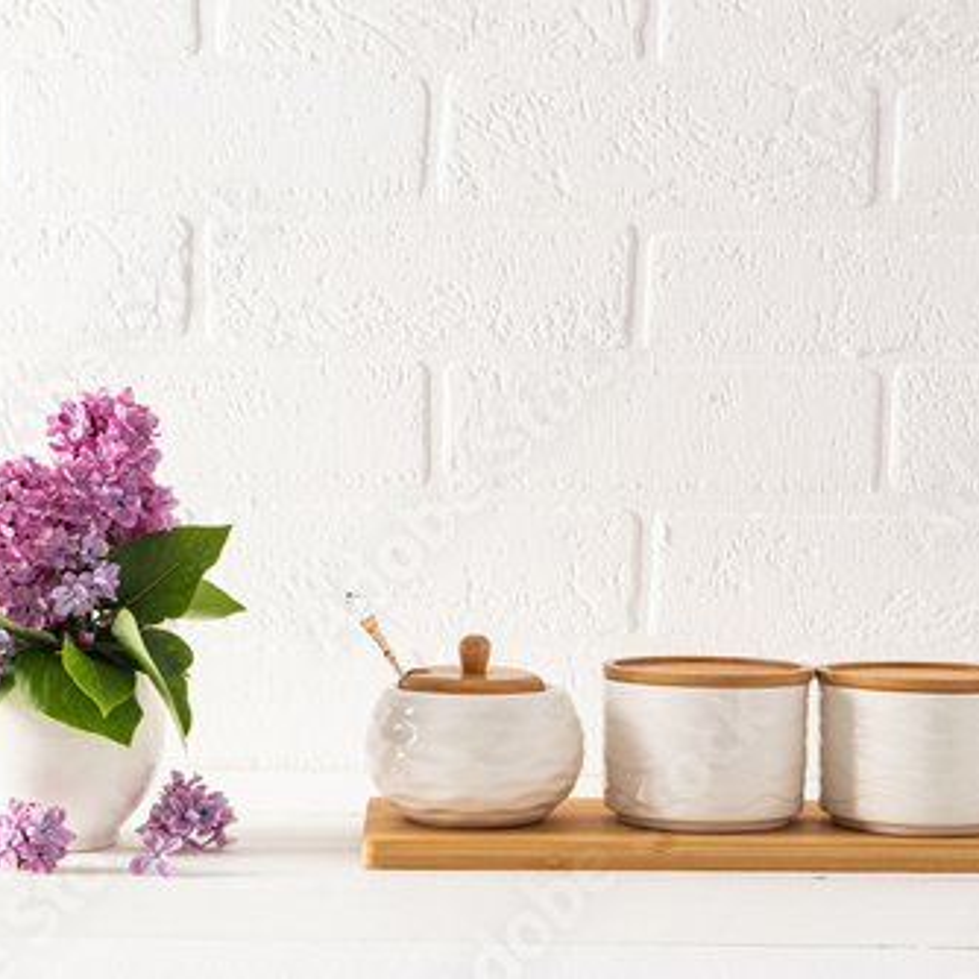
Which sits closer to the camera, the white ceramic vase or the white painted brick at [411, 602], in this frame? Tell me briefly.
Pretty sure it's the white ceramic vase.
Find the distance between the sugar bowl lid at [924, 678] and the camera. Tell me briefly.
About 1168 mm.
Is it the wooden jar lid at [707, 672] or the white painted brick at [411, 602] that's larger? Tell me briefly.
I'd go with the white painted brick.
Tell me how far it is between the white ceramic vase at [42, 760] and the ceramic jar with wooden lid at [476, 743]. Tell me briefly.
Around 201 mm, point to point.
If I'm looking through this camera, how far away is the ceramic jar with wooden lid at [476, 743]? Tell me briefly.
Close to 1160 mm.
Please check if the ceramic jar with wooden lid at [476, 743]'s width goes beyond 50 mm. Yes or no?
yes
